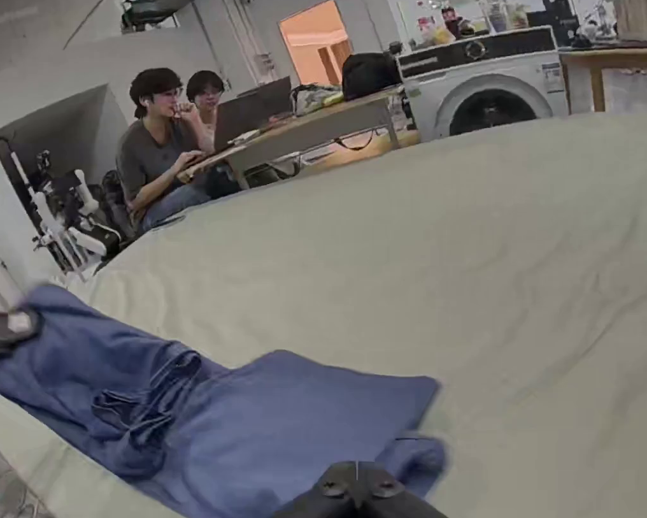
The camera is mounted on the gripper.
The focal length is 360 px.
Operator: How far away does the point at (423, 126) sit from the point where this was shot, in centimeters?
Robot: That's 130.9 cm.
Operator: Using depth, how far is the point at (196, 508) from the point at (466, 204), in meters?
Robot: It comes to 0.514 m.
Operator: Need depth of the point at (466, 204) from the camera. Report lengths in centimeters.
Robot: Roughly 52.0 cm from the viewpoint.
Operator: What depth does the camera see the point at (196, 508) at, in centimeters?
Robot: It's about 22.3 cm away.
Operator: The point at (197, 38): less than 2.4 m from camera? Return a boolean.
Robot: False
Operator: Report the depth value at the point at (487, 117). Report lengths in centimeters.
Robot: Its depth is about 121.4 cm.
